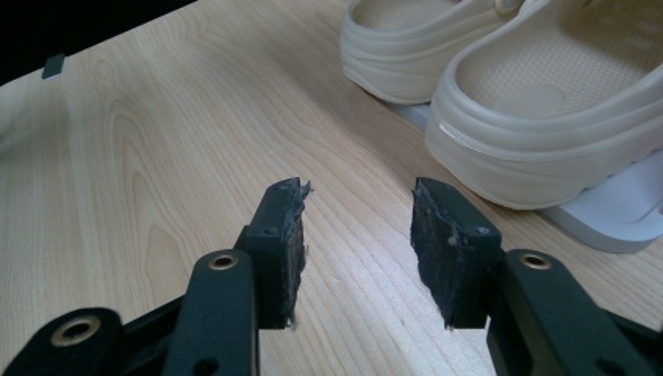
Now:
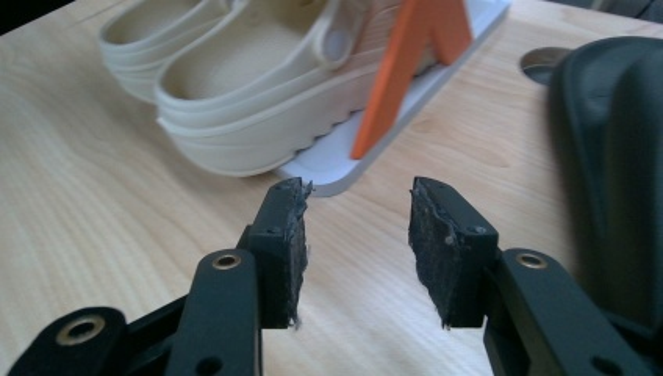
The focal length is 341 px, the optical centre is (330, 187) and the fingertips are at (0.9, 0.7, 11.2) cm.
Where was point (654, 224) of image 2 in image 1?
out of view
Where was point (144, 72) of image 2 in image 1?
[392, 64]
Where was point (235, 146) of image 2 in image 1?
[539, 177]
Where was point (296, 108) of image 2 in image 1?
[626, 142]
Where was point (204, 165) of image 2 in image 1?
[478, 187]
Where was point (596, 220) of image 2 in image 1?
out of view
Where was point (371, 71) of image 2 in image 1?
out of view
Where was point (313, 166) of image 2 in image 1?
[603, 213]
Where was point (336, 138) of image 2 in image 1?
[630, 180]
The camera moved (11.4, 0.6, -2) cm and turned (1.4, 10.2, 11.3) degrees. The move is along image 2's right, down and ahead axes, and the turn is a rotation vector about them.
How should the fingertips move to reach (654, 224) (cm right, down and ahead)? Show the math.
In image 1: out of view, so can't triangulate
Depth by eye ~ 11.9 cm
Right of the camera = (x - centre x) * depth / focal length = (654 - 330) * 11.9 / 341 = 11.3 cm
Down from the camera = (y - centre y) * depth / focal length = (224 - 187) * 11.9 / 341 = 1.3 cm
From the fingertips = (right, down, depth) - fingertips = (11.3, 1.3, 11.9) - (0.9, 0.7, 11.2) = (10.4, 0.6, 0.7) cm
Between the fingers? no
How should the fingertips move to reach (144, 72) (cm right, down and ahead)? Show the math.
In image 1: (392, 64)
Lens distortion: small
Without the rotation = (392, 64) rotated by (-1.4, -10.2, -11.3) degrees = (307, 71)
Disparity in x = 307 - 144 = 163 px
Pixels from centre = 307 - 330 = -23 px
Depth = (focal length * move right - pixels from centre * move ahead) / disparity = (341 * 11.4 - (-23) * (-2)) / 163 = (3887.4 - 46) / 163 = 3841.4 / 163 = 23.6 cm
Right of the camera = (x - centre x) * depth / focal length = (144 - 330) * 23.6 / 341 = -12.9 cm
Down from the camera = (y - centre y) * depth / focal length = (72 - 187) * 23.6 / 341 = -8.0 cm
From the fingertips = (right, down, depth) - fingertips = (-12.9, -8.0, 23.6) - (0.9, 0.7, 11.2) = (-13.8, -8.7, 12.4) cm
Between the fingers? no
